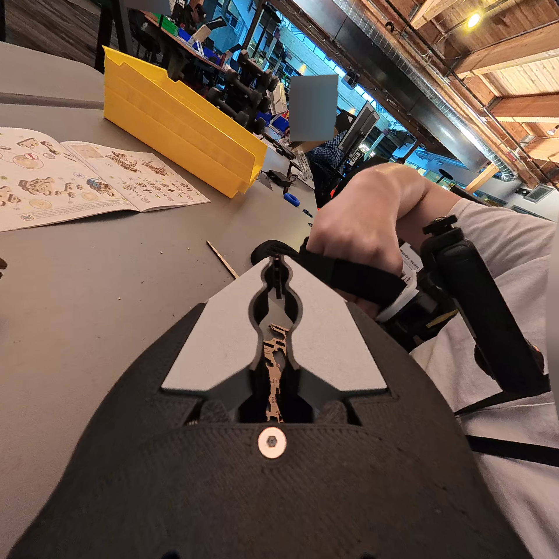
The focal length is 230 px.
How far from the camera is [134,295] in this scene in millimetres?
218

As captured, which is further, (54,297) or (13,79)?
(13,79)

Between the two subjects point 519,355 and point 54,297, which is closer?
point 519,355

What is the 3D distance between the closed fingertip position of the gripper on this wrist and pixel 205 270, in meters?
0.17

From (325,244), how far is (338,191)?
2475 mm

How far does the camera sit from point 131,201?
30.5 centimetres

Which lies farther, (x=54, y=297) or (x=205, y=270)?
(x=205, y=270)

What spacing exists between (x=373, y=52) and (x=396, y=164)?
261.18 inches

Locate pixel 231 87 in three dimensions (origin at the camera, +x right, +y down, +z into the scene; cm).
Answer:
(-19.8, -78.3, 95.8)

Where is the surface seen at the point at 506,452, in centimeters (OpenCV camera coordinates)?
(21.7, 16.6, 22.5)

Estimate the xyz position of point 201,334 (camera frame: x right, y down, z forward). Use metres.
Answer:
(-0.027, 0.019, 0.081)

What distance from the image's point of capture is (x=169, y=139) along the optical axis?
1.438 ft

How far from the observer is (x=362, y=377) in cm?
6.7

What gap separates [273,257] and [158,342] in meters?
0.07

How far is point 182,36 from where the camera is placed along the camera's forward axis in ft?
11.53

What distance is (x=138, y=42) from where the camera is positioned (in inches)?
135.32

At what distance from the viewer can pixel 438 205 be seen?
35.9 cm

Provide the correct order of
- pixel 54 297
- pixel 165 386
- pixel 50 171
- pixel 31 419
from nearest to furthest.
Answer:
pixel 165 386 < pixel 31 419 < pixel 54 297 < pixel 50 171

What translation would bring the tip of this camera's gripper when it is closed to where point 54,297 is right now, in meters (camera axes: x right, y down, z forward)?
(-0.170, 0.028, 0.025)

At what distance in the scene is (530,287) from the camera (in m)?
0.30

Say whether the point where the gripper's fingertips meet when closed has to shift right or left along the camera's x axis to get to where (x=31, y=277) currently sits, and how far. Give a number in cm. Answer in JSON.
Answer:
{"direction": "left", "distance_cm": 18.8}

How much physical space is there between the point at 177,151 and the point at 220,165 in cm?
8.6

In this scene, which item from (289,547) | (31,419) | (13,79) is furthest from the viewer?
(13,79)

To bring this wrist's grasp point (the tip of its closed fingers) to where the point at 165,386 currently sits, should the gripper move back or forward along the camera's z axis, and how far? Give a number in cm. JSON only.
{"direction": "back", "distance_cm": 8.7}

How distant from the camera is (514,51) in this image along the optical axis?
3289mm

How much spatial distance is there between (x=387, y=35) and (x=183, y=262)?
650.6 centimetres

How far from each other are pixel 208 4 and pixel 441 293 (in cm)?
768.6
